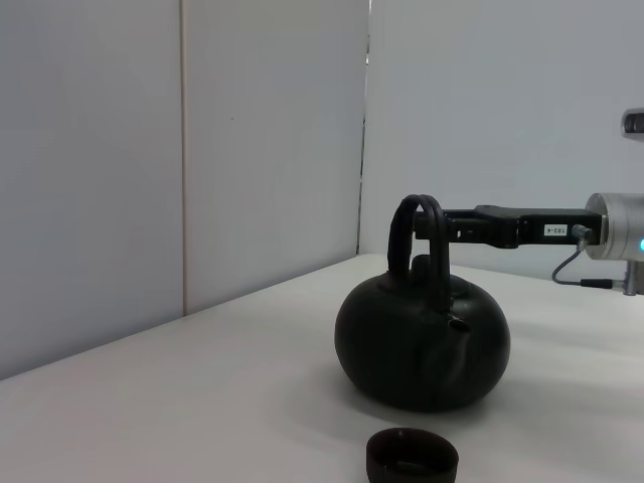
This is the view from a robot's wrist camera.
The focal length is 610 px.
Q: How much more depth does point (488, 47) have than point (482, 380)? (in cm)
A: 42.2 cm.
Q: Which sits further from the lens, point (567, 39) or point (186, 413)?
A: Point (567, 39).
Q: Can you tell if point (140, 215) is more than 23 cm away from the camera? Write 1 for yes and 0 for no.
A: 1
